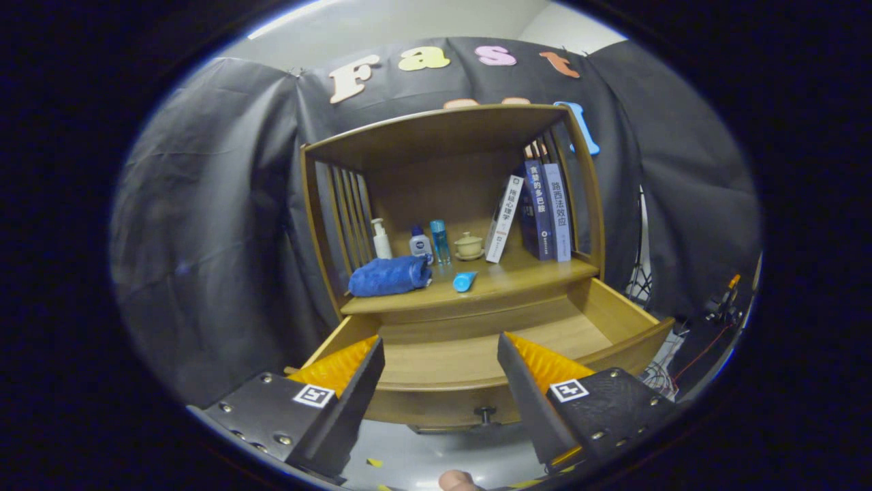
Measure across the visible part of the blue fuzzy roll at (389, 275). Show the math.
Real span ≈ 19.7 cm
Edges: (350, 279), (431, 272)
Span in pixels = √((431 - 350)² + (279 - 272)²) = 81 px
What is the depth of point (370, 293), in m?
0.470
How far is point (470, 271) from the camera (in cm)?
56.2
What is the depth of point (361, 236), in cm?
64.7
